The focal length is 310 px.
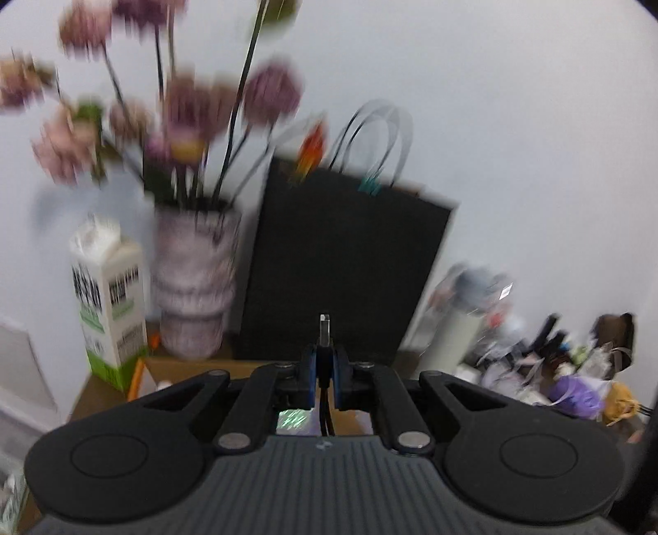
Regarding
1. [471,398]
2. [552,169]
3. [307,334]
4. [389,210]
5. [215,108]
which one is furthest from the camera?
[552,169]

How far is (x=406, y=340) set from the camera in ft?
2.094

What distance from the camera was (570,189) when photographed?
528 millimetres

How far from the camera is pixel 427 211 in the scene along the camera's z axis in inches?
15.48

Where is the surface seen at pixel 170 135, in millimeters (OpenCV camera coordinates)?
(-126, -111, 210)

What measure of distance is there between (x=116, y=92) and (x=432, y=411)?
54.2 cm

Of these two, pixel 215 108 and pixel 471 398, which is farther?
pixel 215 108

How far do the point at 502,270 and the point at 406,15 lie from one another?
53.8 centimetres

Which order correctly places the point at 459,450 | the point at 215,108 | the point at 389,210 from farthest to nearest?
the point at 389,210 > the point at 215,108 > the point at 459,450

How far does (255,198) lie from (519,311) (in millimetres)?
667

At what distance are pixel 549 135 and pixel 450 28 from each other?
0.303 m

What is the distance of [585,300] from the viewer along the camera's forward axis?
712 mm

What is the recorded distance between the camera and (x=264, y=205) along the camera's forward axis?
363 millimetres

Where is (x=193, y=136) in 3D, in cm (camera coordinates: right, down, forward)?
(-11.0, -11.3, 22.1)

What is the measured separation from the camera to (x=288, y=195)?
1.196 ft

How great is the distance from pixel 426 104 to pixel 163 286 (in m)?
0.477

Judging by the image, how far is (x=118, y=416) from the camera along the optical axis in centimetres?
5.6

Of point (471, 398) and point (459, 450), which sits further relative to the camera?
point (471, 398)

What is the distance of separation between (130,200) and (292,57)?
33.8 centimetres

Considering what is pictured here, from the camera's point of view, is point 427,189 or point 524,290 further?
point 524,290

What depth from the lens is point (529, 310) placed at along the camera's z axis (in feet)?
2.190

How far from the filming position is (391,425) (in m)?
0.063

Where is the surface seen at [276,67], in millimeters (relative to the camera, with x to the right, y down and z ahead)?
(-45, -188, 235)
